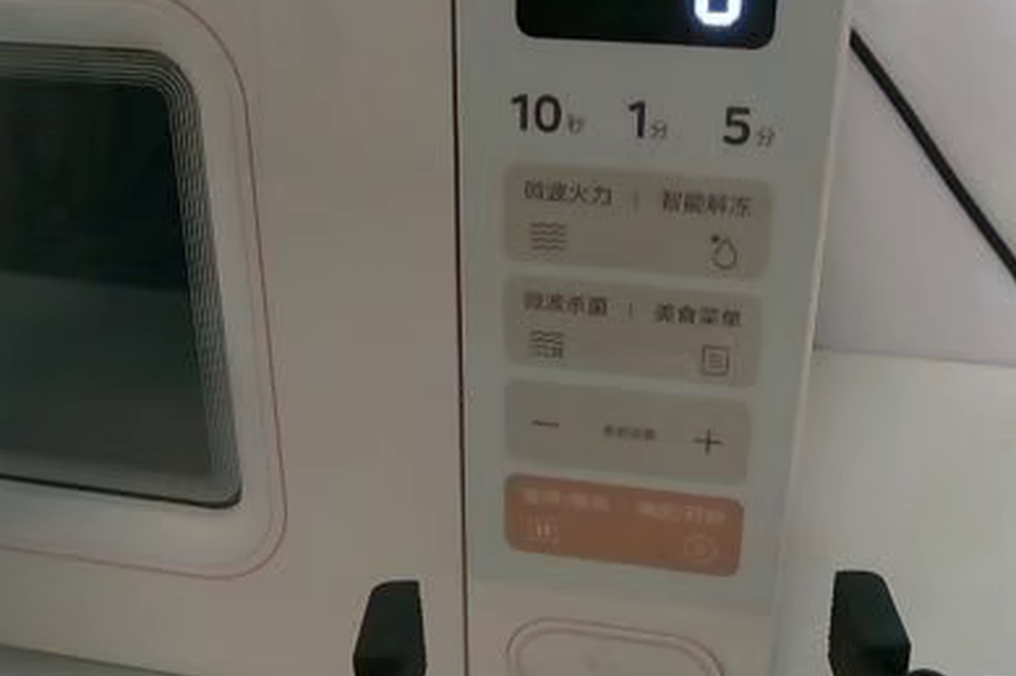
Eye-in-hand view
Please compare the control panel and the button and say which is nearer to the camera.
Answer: control panel
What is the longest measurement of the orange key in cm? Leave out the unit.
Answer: 5.8
